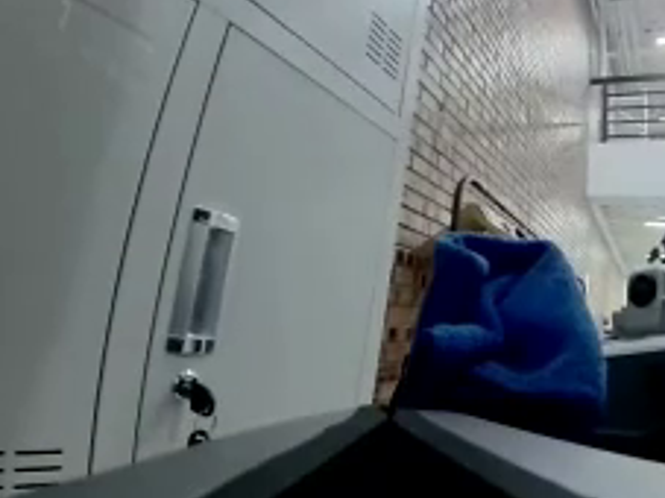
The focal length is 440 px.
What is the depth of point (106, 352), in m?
0.245
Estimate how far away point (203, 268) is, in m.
0.310
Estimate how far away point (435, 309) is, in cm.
13.8
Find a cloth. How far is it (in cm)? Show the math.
Position in the image: (514, 320)
Opposite edges: (421, 314), (603, 344)
Apparent size = √((603 - 421)² + (344 - 314)²) = 184 px
True size ≈ 5.5 cm
Distance = focal length · true size / apparent size = 440 · 5.5 / 184 = 13.2 cm
